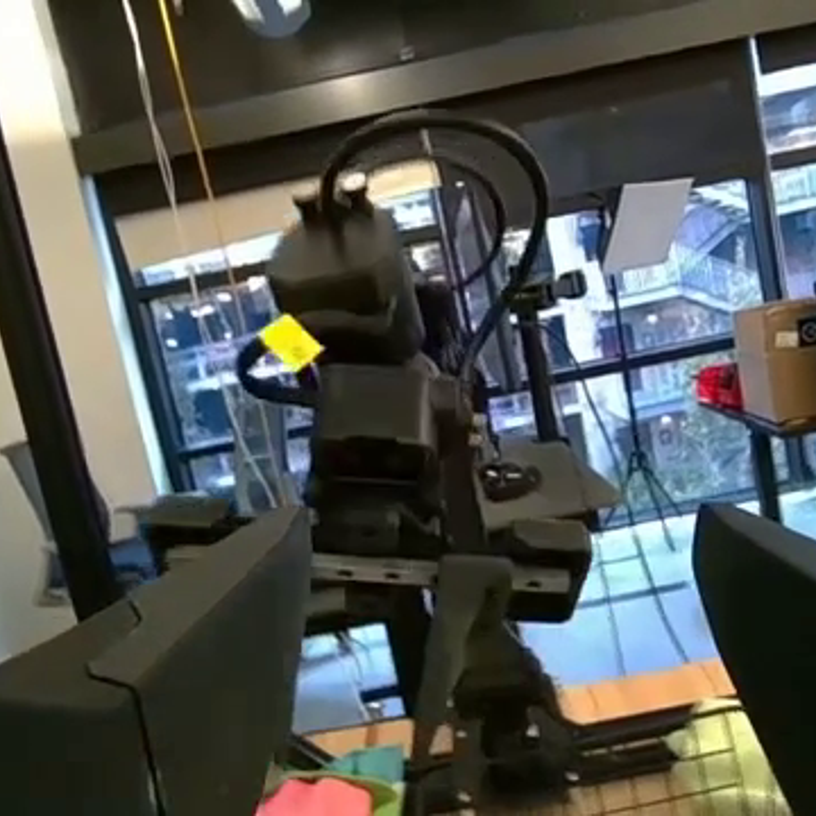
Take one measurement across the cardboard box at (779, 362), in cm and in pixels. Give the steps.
Physical size ≈ 37.6 cm
Edges: (773, 302), (786, 419)
Size in pixels = √((786 − 773)² + (419 − 302)²) = 118 px
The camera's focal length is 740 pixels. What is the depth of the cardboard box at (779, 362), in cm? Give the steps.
Distance from the camera = focal length × physical size ÷ size in pixels = 740 × 37.6 ÷ 118 = 235.8 cm
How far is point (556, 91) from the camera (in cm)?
339.4
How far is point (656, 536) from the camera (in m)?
3.601
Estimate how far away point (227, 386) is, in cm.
364.7
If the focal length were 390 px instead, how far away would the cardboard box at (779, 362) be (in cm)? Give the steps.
Distance from the camera = focal length × physical size ÷ size in pixels = 390 × 37.6 ÷ 118 = 124.3 cm
